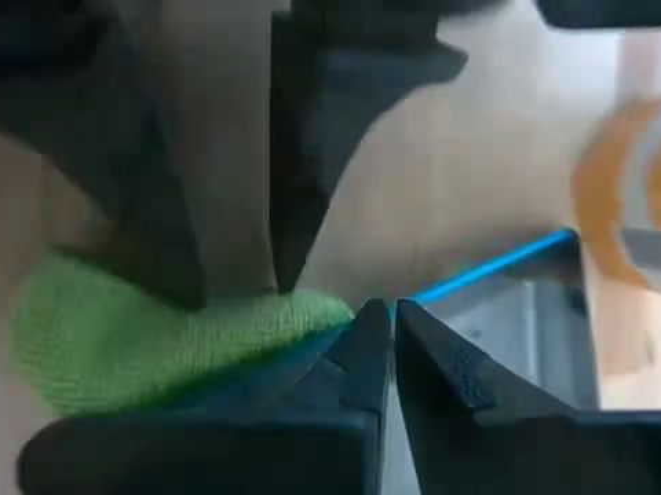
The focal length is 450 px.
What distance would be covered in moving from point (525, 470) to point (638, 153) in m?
0.164

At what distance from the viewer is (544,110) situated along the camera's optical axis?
166mm

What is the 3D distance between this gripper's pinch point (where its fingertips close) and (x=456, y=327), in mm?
66

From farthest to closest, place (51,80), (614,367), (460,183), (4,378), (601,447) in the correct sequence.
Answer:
(614,367) → (460,183) → (4,378) → (51,80) → (601,447)

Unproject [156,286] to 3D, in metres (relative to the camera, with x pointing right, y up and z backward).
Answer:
(-0.047, -0.011, -0.126)

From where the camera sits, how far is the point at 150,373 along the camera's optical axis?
125mm

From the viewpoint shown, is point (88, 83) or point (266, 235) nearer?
point (88, 83)

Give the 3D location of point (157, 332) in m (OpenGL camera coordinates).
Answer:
(-0.047, -0.023, -0.127)

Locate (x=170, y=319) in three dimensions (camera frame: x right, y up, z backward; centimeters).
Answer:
(-4.5, -2.0, -12.8)

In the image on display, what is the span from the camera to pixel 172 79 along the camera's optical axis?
0.400ft

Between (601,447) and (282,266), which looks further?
(282,266)

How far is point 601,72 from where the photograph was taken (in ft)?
0.567

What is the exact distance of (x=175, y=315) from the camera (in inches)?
5.08

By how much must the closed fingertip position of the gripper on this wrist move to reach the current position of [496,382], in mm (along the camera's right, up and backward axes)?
(7, -1, 43)

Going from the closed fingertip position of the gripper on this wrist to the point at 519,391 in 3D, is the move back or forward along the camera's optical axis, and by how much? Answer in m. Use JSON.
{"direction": "back", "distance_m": 0.046}

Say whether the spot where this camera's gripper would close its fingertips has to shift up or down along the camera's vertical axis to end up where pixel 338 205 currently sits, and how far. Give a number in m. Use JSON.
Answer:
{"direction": "up", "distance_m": 0.032}

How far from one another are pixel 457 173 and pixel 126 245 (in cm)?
10.9

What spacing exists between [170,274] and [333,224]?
0.051 meters

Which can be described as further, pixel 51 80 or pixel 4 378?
pixel 4 378

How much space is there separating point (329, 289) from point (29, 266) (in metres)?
0.082

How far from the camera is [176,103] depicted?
0.123 metres

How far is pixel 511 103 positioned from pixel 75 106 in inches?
5.46

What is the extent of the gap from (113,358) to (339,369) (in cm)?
8.0

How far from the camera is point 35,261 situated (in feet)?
0.387

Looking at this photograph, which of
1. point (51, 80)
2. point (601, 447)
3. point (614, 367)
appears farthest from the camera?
point (614, 367)

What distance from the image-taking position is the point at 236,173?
132 mm

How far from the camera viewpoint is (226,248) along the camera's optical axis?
13.5 cm
